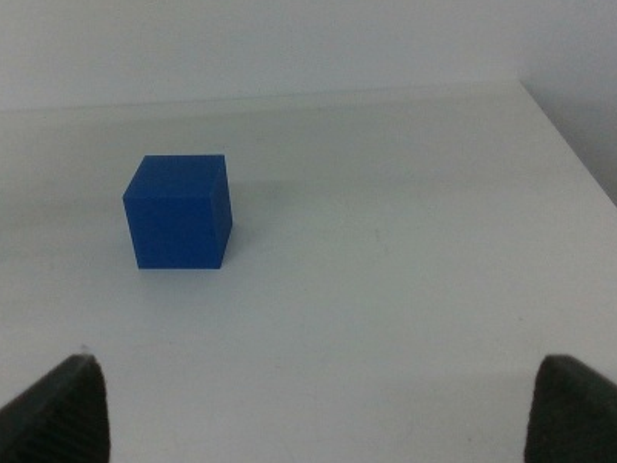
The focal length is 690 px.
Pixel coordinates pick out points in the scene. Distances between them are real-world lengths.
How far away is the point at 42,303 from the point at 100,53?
28.6 centimetres

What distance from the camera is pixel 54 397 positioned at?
9.6 cm

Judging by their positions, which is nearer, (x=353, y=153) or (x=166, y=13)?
(x=353, y=153)

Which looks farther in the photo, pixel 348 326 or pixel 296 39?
pixel 296 39

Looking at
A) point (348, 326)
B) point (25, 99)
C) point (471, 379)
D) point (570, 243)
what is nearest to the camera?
point (471, 379)

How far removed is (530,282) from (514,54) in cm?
29.7

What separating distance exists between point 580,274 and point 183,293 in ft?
0.73

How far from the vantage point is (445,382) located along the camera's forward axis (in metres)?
0.33

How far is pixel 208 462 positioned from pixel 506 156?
1.077 feet

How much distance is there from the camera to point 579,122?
660 millimetres

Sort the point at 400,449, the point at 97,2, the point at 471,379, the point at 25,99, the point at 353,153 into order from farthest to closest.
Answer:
the point at 25,99, the point at 97,2, the point at 353,153, the point at 471,379, the point at 400,449

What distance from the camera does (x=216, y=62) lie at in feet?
1.98

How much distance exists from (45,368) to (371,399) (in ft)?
0.53

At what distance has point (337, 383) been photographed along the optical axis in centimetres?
33.2

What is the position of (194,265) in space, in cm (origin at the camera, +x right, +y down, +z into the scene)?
(-6.7, 2.0, 40.9)

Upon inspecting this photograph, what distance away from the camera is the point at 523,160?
1.671 feet

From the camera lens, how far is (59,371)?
107 millimetres

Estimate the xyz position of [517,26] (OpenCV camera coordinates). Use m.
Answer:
(0.178, -0.174, 0.604)

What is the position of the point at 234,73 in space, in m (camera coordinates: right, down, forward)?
(-0.065, -0.140, 0.611)

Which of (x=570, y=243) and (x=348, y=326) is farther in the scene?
(x=570, y=243)

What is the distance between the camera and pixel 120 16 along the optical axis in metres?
0.58

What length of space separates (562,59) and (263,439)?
0.47 meters

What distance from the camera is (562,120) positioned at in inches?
25.95
